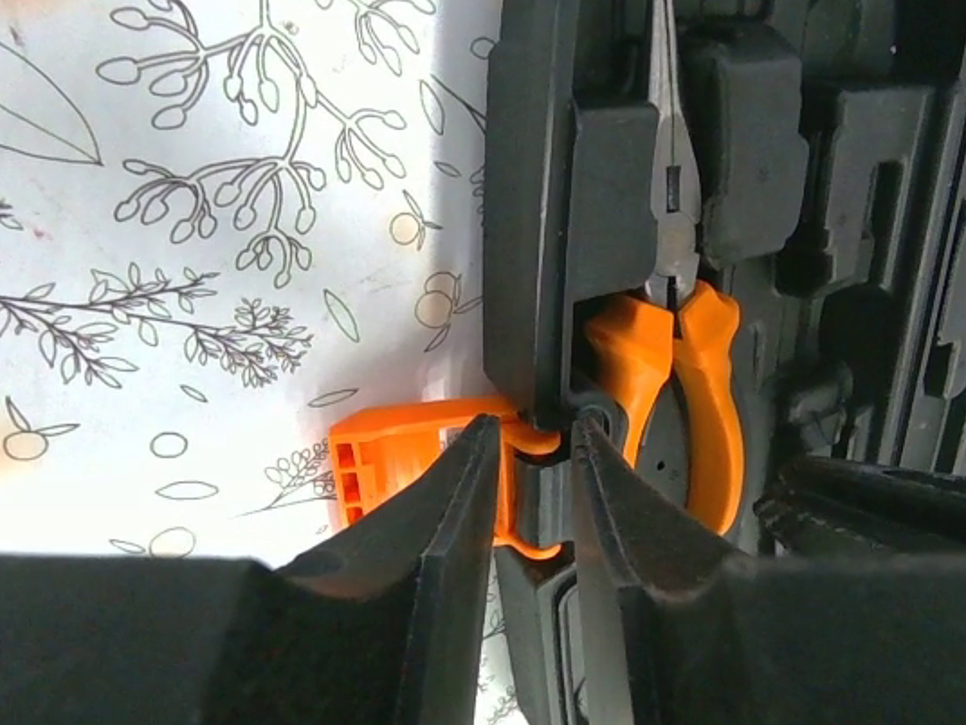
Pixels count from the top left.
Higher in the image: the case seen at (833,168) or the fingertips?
The case seen at (833,168)

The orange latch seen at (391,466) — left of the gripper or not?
Yep

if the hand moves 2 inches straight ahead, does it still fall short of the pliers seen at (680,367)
Nope

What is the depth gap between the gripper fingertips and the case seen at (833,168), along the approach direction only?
Approximately 7.1 centimetres

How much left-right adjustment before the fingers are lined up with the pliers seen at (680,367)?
3.8 centimetres right

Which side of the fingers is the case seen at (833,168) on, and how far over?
7.9 centimetres right

